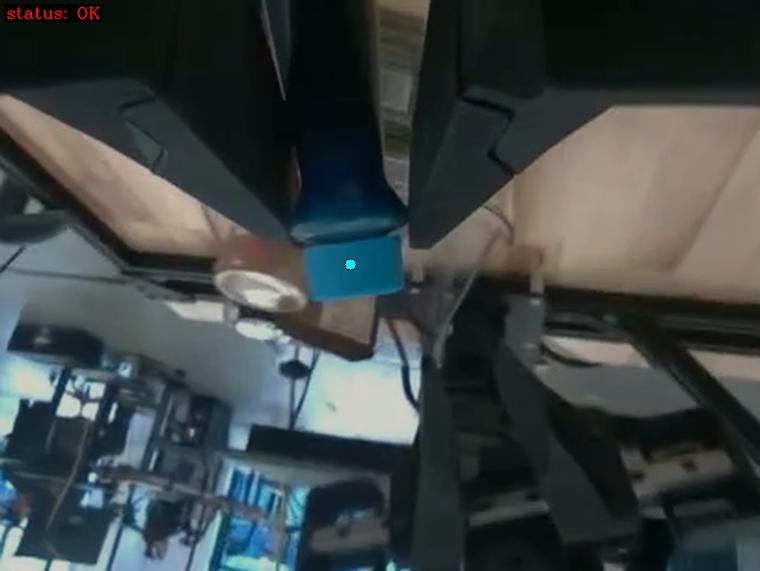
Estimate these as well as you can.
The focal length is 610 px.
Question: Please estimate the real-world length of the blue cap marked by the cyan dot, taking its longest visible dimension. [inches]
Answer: 0.7 in

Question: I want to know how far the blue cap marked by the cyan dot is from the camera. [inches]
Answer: 3.9 in

